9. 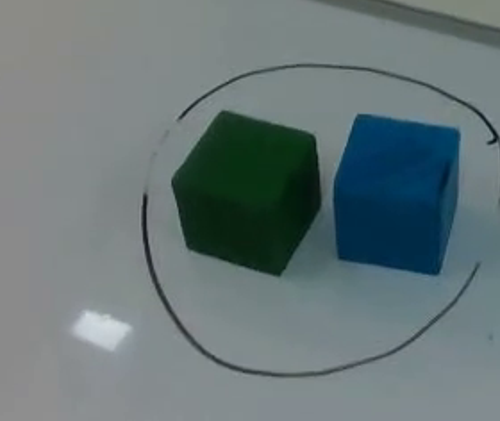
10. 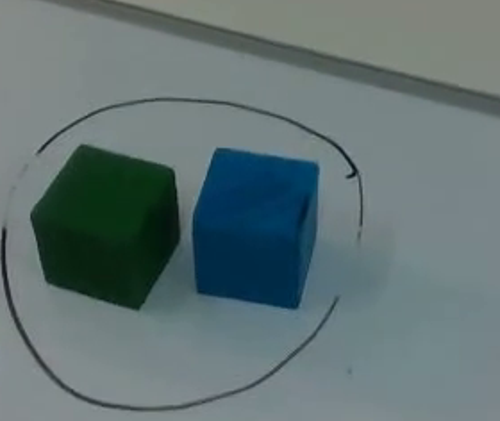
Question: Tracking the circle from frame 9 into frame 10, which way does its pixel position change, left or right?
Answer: Left

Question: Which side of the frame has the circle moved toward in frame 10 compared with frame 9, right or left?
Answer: Left

